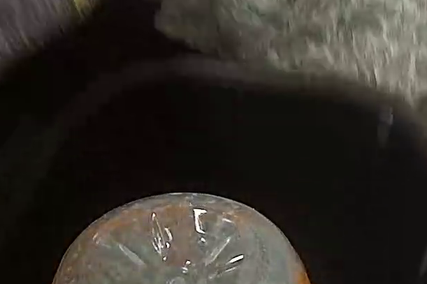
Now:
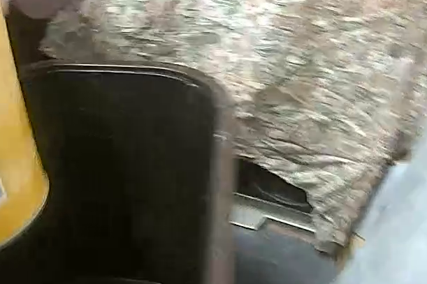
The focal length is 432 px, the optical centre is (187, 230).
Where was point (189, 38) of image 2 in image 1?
[340, 21]
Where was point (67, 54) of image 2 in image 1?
[188, 34]
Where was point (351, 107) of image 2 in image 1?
out of view
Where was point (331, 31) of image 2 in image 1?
out of view
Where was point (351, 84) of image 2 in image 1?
out of view
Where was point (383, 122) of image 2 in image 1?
out of view
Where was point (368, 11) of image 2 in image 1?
out of view
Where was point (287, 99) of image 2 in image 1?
out of view
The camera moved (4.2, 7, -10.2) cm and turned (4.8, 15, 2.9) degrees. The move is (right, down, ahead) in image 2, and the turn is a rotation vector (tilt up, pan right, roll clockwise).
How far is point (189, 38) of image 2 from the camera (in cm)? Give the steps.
In image 1: (340, 21)
Lens distortion: too large to triangulate
Estimated depth ≈ 60.7 cm
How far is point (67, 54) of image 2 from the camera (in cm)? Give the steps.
In image 1: (188, 34)
Lens distortion: too large to triangulate
Estimated depth ≈ 65.9 cm
